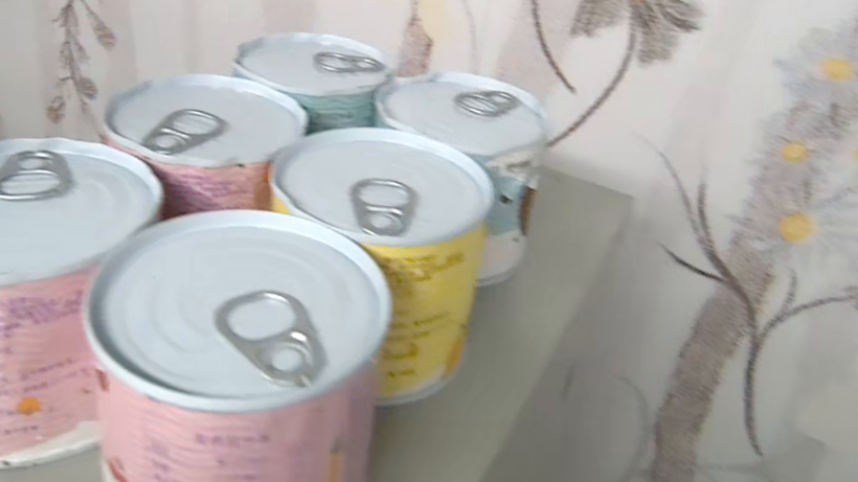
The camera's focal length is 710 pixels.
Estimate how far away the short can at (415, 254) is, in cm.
24.7
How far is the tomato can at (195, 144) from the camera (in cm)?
24.6
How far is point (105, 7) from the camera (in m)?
0.671
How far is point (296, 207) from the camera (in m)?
0.222
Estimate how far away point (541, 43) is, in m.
0.501
